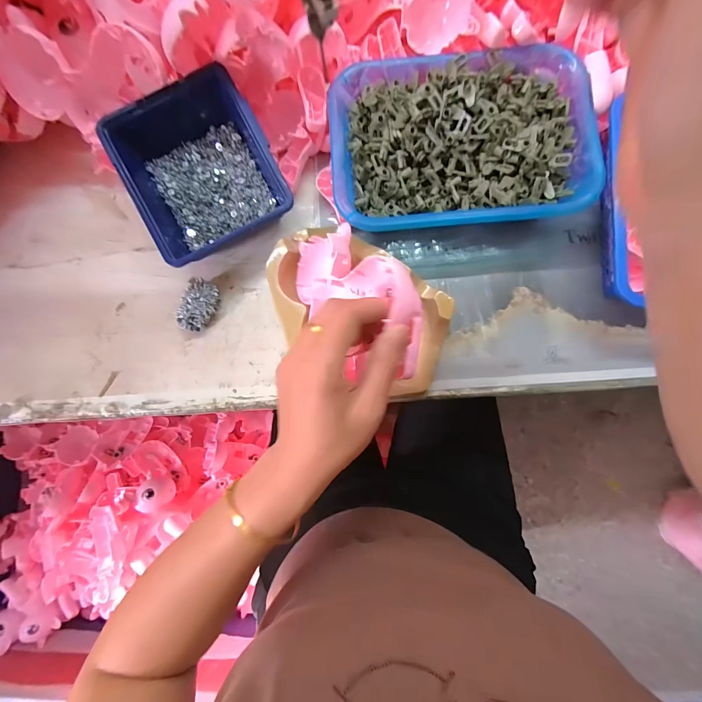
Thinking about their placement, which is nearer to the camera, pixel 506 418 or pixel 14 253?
pixel 14 253

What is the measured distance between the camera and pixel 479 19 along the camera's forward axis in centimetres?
31.2

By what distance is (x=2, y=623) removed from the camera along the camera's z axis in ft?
2.260

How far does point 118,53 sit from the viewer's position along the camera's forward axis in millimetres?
310

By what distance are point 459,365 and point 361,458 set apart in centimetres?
27.3

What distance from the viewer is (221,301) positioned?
37.5 centimetres

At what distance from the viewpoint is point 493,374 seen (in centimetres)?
35.0

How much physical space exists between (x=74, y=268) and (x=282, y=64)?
0.326 meters

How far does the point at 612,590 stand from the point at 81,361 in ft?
4.528

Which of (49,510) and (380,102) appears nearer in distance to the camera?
(380,102)

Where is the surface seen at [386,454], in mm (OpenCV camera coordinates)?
(60, 171, 546)

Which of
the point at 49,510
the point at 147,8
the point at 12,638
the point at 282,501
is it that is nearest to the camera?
the point at 282,501

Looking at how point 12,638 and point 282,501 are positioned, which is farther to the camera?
point 12,638

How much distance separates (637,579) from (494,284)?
110.0 cm

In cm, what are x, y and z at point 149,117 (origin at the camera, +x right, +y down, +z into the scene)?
(-20.5, -23.7, 33.4)

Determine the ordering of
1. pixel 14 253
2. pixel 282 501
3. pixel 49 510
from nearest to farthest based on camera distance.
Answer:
pixel 282 501 < pixel 14 253 < pixel 49 510

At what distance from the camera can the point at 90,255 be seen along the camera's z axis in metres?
0.391

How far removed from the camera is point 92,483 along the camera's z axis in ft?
2.036

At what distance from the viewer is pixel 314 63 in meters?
0.352

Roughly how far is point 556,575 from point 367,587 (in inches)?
38.77

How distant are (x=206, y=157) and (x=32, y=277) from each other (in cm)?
25.3

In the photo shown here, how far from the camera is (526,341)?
0.351 meters

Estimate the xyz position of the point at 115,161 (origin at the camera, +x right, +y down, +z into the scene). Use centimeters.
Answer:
(-23.3, -18.7, 32.7)
